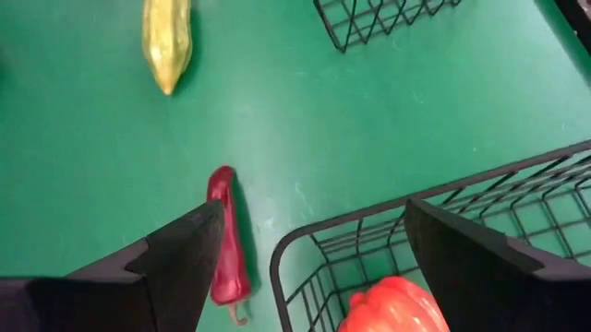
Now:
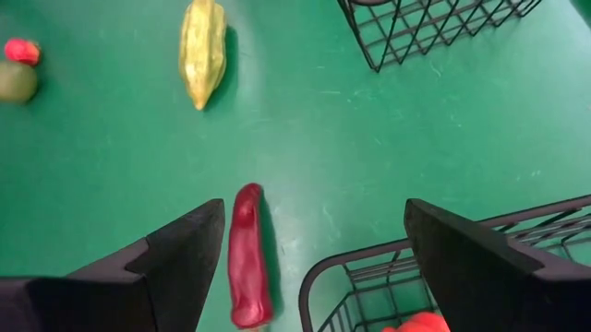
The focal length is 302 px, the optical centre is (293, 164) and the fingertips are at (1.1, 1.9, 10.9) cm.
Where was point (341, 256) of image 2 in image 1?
[307, 227]
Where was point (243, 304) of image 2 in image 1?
[221, 282]
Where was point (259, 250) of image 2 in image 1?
[234, 230]
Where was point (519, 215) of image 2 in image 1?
[468, 179]
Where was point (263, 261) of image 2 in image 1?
[239, 240]
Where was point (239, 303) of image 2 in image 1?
[217, 280]
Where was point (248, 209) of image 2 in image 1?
[222, 191]
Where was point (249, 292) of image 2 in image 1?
[227, 270]
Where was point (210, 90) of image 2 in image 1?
[177, 75]
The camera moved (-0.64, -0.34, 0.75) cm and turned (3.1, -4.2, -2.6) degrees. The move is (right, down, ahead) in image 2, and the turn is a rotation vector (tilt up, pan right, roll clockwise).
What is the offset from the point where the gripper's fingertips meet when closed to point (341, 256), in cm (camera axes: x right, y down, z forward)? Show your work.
In image 1: (307, 227)
Lens distortion: small
Corrected for the turn = (307, 227) rotated by (-3.1, 4.2, 2.6) degrees = (326, 246)
Disparity in x = 326 - 341 = -15 px
Pixels from centre = 326 - 293 = 33 px
Depth = (focal length * move right - pixels from centre * move ahead) / disparity = (302 * (-0.64) - 33 * 0.75) / (-15) = (-193.28 - 24.75) / (-15) = -218.03 / (-15) = 14.5 cm
Right of the camera = (x - centre x) * depth / focal length = (341 - 293) * 14.5 / 302 = 2.3 cm
Down from the camera = (y - centre y) * depth / focal length = (256 - 164) * 14.5 / 302 = 4.4 cm
From the fingertips = (right, down, depth) - fingertips = (2.3, 4.4, 14.5) - (1.1, 1.9, 10.9) = (1.2, 2.5, 3.6) cm
Would the fingertips close on that exact spot? no
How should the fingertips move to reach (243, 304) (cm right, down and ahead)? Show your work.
In image 1: (221, 282)
Lens distortion: small
Corrected for the turn = (221, 282) rotated by (-3.1, 4.2, 2.6) degrees = (237, 296)
Disparity in y = 296 - 304 = -8 px, too small to triangulate
Estimated depth: about 24.2 cm
Right of the camera: about -4.1 cm
Down from the camera: about 11.4 cm
From the fingertips = (right, down, depth) - fingertips = (-4.1, 11.4, 24.2) - (1.1, 1.9, 10.9) = (-5.2, 9.5, 13.3) cm
Would the fingertips close on that exact spot? no
